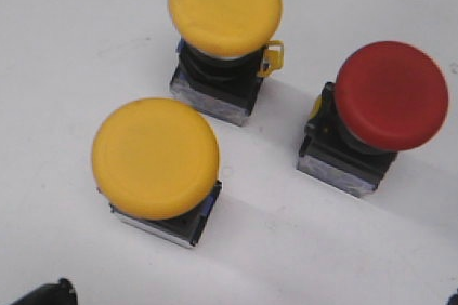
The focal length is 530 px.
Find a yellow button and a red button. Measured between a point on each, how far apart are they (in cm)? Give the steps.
Yellow button: pixel (154, 159), depth ≈ 15.8 cm
Red button: pixel (390, 91), depth ≈ 17.4 cm
Offset in the image plane ≈ 7.8 cm
Depth offset = 17.4 - 15.8 = 1.6 cm
Straight-line distance = √(offset in the image plane² + depth offset²) = √(7.8² + 1.6²) = 8.0 cm
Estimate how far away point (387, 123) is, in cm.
17.1
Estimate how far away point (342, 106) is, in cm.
17.3
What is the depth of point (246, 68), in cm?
20.3
